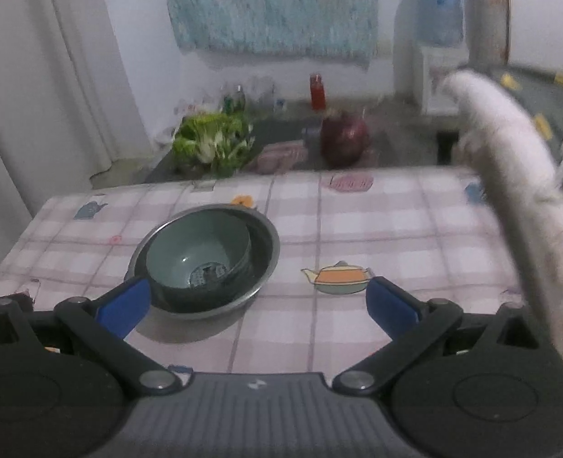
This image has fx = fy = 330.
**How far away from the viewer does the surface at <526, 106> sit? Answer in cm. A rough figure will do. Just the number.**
47

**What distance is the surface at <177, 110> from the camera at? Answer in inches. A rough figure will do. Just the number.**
76

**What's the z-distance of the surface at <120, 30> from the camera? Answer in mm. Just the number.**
1356

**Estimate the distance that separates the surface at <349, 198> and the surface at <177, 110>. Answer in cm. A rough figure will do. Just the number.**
178

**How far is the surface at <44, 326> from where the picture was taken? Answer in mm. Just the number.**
74

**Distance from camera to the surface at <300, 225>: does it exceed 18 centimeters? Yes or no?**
Yes.

